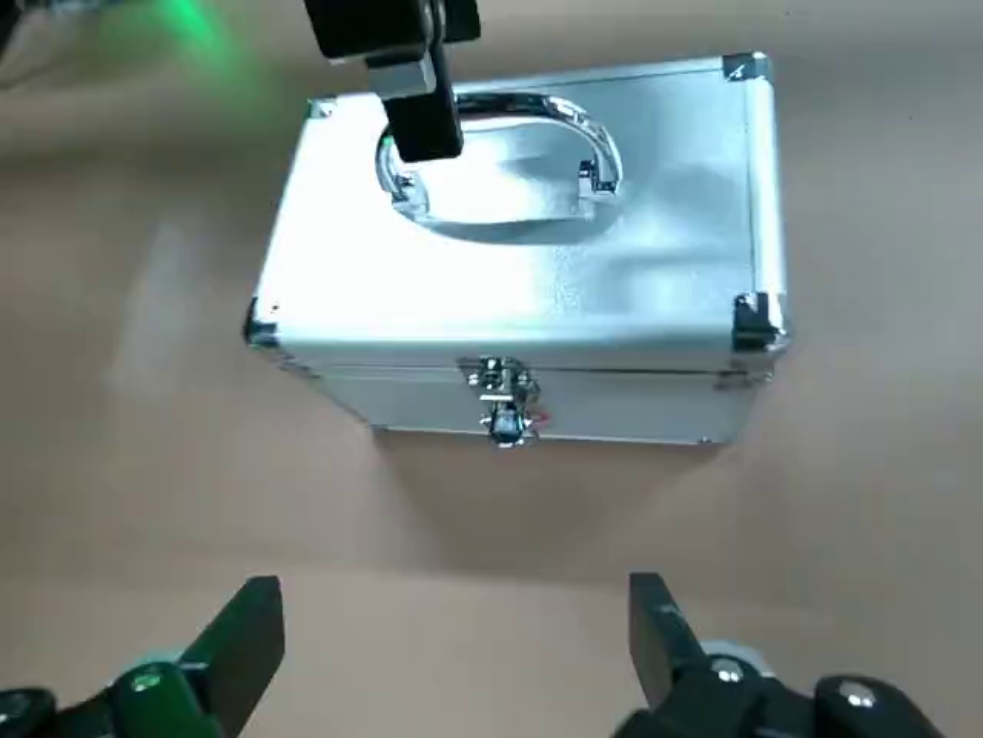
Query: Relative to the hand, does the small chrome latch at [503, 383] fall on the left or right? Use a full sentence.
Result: Measured against the claw, the small chrome latch at [503, 383] lies right.
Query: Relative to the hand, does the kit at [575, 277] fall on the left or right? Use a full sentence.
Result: Measured against the claw, the kit at [575, 277] lies right.
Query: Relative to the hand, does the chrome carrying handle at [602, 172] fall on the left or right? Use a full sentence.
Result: Measured against the claw, the chrome carrying handle at [602, 172] lies right.
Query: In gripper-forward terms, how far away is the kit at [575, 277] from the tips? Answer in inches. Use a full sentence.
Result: Ignoring sideways offset, the kit at [575, 277] is ahead of the fingertips along the approach axis by 4.5 in.
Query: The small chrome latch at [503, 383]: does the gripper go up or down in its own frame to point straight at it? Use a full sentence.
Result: In the end effector's frame, pointing straight at the small chrome latch at [503, 383] requires the gripper to move up.
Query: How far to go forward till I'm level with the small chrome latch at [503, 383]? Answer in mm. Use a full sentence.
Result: Depth-wise, along the approach, the small chrome latch at [503, 383] lies in front of the fingers by 130 mm.
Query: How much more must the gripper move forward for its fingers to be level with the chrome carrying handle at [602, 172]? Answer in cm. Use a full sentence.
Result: Along the tool axis, the chrome carrying handle at [602, 172] sits beyond the tool tip by 11.8 cm.
